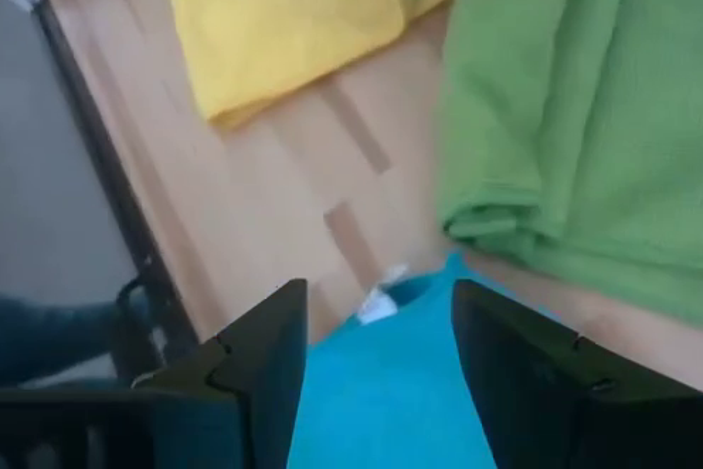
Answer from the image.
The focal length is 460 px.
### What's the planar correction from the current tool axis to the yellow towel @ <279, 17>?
Left: 1.6 inches, up: 2.7 inches

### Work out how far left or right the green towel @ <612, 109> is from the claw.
Right: 3.9 inches

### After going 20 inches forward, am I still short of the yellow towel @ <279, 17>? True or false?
False

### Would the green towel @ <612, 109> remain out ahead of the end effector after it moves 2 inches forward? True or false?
True

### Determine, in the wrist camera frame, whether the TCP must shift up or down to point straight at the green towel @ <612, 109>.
Up

